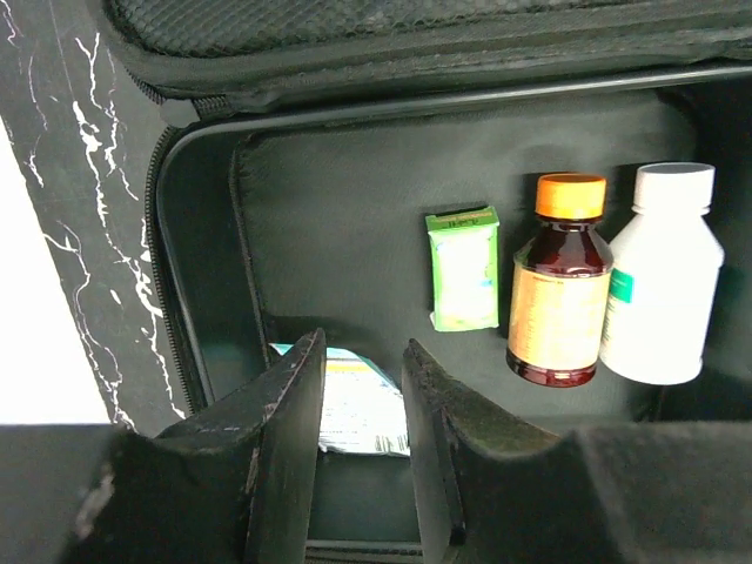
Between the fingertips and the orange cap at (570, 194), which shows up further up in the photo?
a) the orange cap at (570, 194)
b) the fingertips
a
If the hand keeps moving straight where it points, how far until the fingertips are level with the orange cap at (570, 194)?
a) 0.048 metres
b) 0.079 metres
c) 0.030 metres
b
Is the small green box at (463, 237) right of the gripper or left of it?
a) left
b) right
b
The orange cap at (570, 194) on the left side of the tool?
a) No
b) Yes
a
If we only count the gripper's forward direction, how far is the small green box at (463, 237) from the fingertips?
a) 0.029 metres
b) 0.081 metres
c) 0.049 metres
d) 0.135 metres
b
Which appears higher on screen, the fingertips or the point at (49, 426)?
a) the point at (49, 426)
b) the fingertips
b
